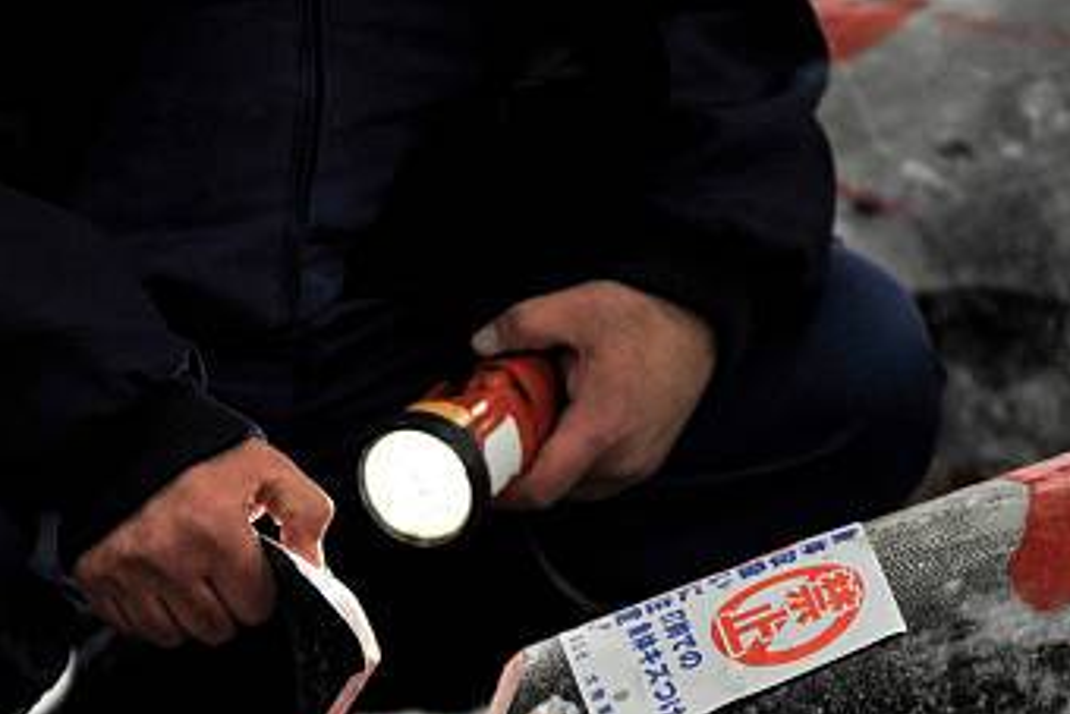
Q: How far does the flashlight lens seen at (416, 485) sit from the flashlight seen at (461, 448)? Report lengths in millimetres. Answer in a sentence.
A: The distance of the flashlight seen at (461, 448) from the flashlight lens seen at (416, 485) is about 30 millimetres.
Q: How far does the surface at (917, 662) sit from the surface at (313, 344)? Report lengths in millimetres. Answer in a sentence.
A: The distance of the surface at (313, 344) from the surface at (917, 662) is about 475 millimetres.
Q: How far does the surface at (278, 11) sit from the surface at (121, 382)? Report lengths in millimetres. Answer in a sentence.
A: The distance of the surface at (121, 382) from the surface at (278, 11) is about 263 millimetres.
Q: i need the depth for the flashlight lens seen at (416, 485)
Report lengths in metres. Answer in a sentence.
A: The distance from the camera to the flashlight lens seen at (416, 485) is 1.814 metres.
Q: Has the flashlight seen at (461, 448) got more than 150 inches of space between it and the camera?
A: no
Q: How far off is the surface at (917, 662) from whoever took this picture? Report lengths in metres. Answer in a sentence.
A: From the viewpoint of this photo, the surface at (917, 662) is 1.622 metres away.
